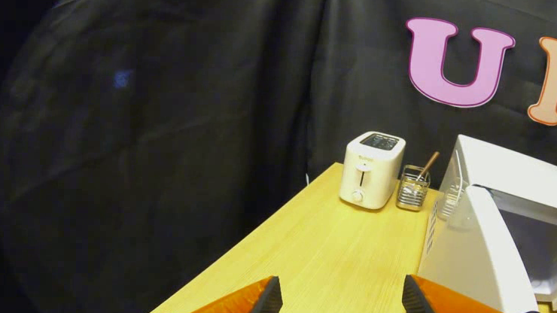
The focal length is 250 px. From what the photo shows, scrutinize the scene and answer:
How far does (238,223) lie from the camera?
2.364ft

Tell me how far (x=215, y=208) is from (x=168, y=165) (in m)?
0.209

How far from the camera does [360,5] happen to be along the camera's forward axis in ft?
2.066

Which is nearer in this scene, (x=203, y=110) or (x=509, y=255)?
(x=509, y=255)

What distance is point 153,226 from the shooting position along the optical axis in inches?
19.50

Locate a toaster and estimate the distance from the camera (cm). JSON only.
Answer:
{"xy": [373, 168], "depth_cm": 50.6}

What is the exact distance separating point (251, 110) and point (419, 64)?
1.706 ft

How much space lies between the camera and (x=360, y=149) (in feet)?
1.718

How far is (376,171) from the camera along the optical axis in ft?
1.658

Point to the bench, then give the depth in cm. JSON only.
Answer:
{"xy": [326, 260], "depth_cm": 39.3}

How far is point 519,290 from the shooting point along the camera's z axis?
6.7 cm

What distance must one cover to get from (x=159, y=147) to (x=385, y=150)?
19.91 inches

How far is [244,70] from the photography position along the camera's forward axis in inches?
23.30

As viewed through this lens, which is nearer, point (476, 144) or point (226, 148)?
point (476, 144)

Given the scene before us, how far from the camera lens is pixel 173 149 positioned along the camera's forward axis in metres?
0.510

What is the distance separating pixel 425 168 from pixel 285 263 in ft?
1.531

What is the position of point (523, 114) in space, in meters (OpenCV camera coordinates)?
(0.649, -0.159, 0.392)

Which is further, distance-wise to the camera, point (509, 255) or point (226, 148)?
point (226, 148)

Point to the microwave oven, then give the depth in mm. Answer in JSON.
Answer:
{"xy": [537, 216], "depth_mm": 151}

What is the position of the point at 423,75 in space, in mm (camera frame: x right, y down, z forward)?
(414, -292, 590)

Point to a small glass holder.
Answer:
(412, 188)
